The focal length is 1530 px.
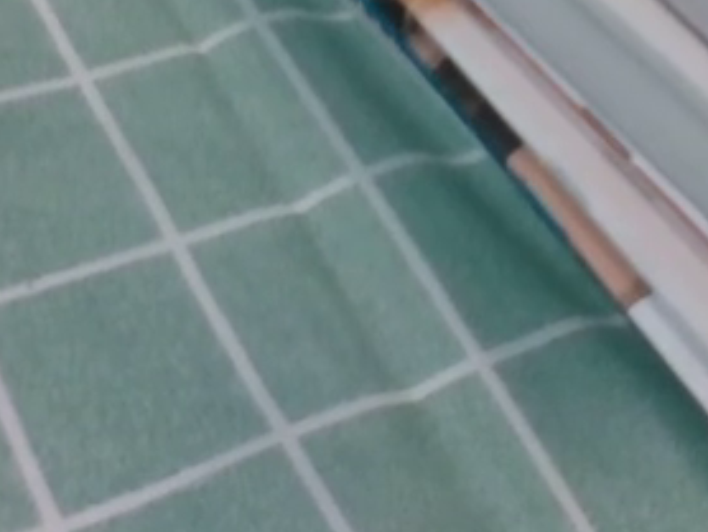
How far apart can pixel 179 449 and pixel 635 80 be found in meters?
0.09

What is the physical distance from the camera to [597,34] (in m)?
0.22

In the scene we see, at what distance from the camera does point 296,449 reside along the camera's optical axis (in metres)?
0.25

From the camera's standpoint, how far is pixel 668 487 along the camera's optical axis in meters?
0.25

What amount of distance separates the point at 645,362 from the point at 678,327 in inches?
2.14

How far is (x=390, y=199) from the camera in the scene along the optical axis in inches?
11.06

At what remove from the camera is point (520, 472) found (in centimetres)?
24.9

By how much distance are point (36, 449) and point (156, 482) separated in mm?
19

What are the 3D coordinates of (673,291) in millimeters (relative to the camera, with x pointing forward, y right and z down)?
(211, 44, 4)

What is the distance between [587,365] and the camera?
0.26m

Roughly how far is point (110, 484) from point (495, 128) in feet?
0.26

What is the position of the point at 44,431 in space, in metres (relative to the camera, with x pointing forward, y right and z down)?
(0.243, -0.048, 0.025)

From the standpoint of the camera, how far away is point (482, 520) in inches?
9.54

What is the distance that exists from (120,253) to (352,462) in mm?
56

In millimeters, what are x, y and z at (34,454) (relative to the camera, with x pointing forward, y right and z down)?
(240, -48, 29)

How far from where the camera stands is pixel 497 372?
0.26m

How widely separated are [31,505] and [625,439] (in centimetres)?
9.5

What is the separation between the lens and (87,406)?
0.25m
